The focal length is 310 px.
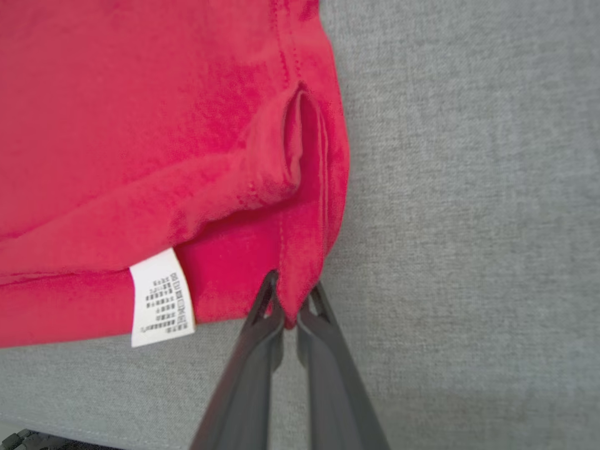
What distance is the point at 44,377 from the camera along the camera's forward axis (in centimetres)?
15.4

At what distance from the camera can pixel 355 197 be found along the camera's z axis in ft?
0.390

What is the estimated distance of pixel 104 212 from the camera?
13.1cm

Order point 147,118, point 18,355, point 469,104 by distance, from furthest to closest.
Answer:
point 18,355
point 147,118
point 469,104

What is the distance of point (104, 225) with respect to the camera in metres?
0.131

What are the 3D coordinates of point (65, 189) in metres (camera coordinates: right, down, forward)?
(-0.112, -0.017, 0.141)

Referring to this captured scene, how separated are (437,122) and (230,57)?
82 millimetres

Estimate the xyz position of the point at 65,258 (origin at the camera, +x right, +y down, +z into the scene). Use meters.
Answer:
(-0.107, 0.015, 0.136)

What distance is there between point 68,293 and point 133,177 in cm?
6.6

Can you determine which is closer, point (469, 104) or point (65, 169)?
point (469, 104)

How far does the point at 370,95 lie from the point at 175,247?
0.317ft

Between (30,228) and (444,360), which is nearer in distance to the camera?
(444,360)

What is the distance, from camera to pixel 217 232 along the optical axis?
119 millimetres

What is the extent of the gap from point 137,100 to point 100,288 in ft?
0.285

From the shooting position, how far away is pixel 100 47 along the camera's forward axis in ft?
0.466

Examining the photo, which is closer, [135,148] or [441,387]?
[441,387]

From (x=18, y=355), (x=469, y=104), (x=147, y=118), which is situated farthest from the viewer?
(x=18, y=355)

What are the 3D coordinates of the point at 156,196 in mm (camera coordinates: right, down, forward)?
(-58, -11, 122)

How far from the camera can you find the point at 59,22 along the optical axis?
0.149m

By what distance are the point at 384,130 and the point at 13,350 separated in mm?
217

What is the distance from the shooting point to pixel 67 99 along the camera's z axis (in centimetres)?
14.5

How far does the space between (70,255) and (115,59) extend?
0.306 ft

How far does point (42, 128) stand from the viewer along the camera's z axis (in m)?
0.147
